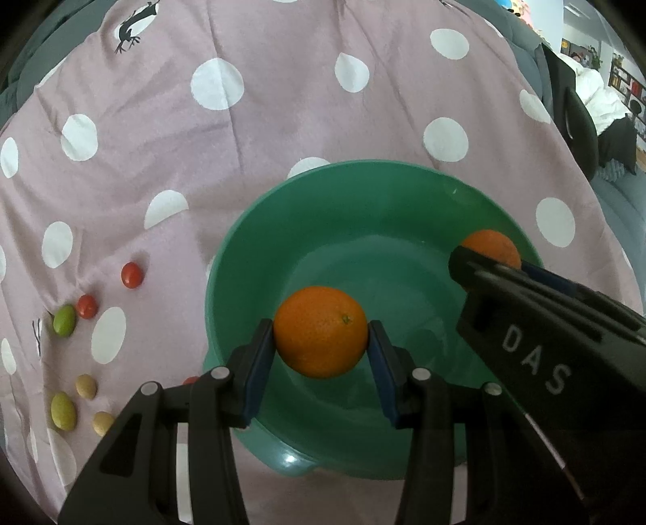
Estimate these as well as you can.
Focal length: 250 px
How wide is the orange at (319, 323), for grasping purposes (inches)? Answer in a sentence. Edge to edge, the orange at (319, 323) spans 1.6 inches.
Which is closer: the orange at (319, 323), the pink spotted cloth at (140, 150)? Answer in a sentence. Out of the orange at (319, 323) and the pink spotted cloth at (140, 150), closest to the camera is the orange.
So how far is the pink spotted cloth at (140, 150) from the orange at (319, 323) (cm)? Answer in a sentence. The Euclidean distance from the pink spotted cloth at (140, 150) to the orange at (319, 323) measures 30.6 centimeters.
